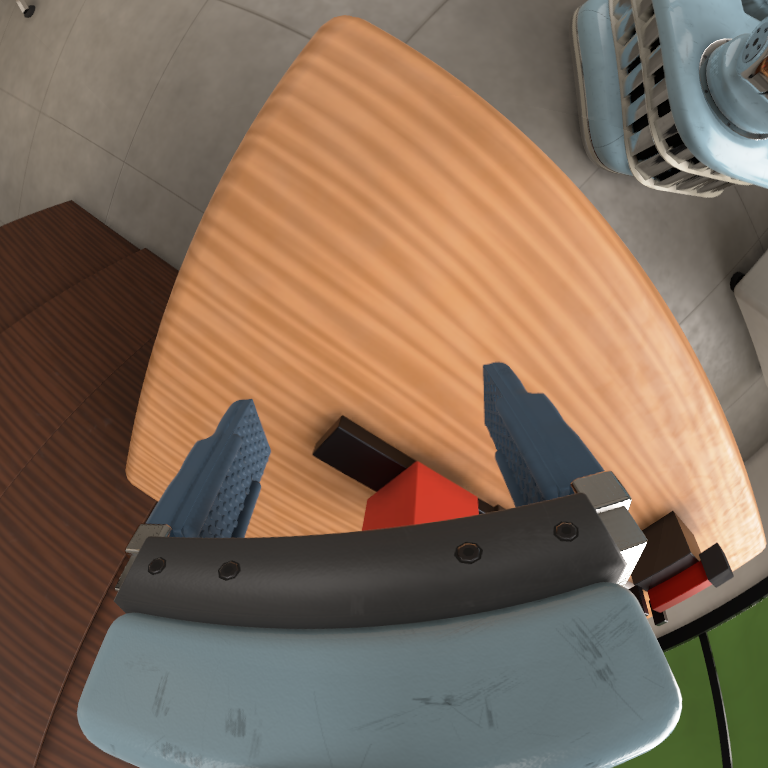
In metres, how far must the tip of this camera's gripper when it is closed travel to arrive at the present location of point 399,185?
0.18

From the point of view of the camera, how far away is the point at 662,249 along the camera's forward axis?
2.809 feet

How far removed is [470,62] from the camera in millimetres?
667

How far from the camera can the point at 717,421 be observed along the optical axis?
32.6cm

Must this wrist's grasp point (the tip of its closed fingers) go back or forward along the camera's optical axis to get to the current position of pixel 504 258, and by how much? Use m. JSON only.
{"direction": "forward", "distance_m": 0.114}

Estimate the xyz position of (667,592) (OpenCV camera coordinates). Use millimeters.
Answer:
(426, 313, 380)

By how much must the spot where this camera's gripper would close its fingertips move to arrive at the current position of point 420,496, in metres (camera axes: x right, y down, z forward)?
(0.040, 0.094, 0.182)

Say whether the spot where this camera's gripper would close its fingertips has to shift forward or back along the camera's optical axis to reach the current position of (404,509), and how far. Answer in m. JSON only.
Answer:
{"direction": "forward", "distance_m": 0.179}

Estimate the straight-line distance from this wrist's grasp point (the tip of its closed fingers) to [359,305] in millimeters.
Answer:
170

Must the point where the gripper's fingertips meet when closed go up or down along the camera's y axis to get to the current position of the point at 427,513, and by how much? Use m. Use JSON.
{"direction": "down", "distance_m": 0.108}

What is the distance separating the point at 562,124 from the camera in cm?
72.3

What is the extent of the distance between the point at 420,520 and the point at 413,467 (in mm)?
65

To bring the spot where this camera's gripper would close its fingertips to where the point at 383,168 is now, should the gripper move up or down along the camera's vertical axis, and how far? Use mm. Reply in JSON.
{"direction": "up", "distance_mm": 167}

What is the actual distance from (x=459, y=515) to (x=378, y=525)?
3.23 inches

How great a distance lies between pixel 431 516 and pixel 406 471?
62 millimetres

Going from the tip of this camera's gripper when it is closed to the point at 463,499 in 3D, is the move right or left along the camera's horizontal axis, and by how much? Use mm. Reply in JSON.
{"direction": "right", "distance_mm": 90}

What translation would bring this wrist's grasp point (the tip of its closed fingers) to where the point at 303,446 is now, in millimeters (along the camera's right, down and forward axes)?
(-84, 59, 253)

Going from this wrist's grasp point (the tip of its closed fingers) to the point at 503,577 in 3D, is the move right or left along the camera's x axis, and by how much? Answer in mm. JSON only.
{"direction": "right", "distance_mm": 25}

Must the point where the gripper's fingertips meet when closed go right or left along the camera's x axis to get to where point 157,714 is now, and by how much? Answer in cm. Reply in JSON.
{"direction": "left", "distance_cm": 2.7}

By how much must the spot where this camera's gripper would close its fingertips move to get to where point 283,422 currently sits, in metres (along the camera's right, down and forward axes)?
(-0.102, 0.030, 0.236)
